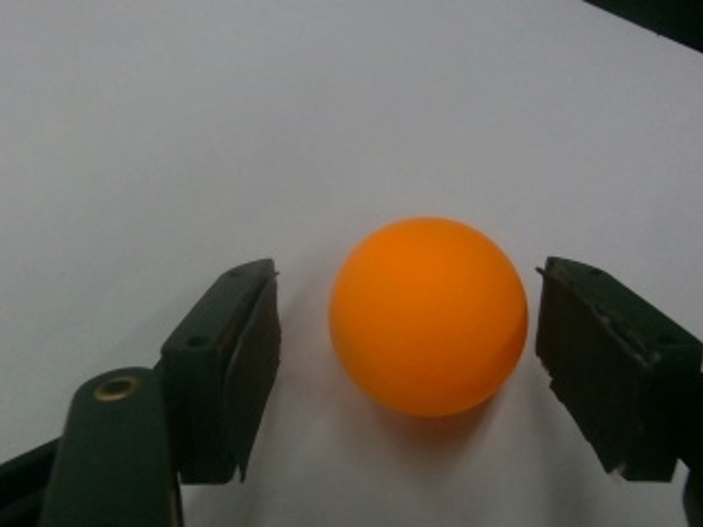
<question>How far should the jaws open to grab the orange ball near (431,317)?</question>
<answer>About 3.7 centimetres.</answer>
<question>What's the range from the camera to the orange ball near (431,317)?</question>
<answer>About 8.2 centimetres.</answer>
